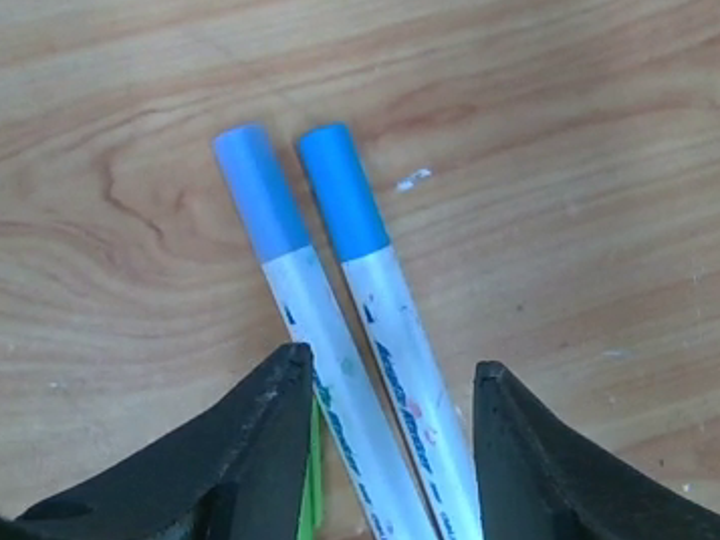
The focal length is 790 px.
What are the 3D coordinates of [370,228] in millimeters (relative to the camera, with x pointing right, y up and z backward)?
(2, 9, -181)

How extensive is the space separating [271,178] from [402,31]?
0.049 meters

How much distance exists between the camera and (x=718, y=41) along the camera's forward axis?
19.6cm

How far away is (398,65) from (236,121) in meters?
0.041

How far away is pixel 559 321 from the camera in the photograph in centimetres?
19.4

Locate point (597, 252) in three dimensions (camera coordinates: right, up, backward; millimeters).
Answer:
(60, 4, -194)

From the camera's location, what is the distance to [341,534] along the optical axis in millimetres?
190

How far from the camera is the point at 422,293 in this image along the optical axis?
19.1cm

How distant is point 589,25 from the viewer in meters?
0.193

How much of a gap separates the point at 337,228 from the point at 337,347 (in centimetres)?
2.7

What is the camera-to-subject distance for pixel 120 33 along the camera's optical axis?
0.184m

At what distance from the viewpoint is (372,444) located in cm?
18.1

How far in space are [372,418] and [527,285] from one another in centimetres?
5.0

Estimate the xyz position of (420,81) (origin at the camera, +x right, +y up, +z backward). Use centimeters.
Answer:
(1.5, 4.5, -19.0)

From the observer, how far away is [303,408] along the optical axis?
0.138m

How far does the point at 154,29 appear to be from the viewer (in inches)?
7.25

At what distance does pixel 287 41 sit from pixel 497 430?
0.376 ft

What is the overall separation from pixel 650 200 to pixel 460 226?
49 mm
